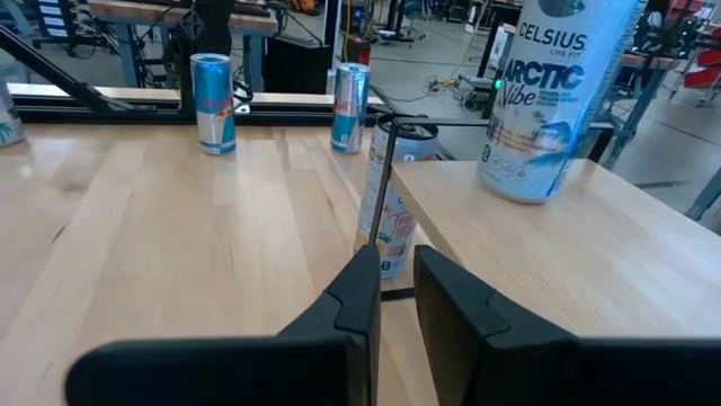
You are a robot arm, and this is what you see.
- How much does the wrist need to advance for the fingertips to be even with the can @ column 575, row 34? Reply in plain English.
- 106 millimeters from the fingertips.
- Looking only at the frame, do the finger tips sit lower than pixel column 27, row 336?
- No.
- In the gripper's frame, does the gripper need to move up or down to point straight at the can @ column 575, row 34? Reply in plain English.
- Move up.
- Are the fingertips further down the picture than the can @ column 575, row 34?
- Yes.
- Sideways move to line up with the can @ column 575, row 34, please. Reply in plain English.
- It comes to 98 millimeters to the right.
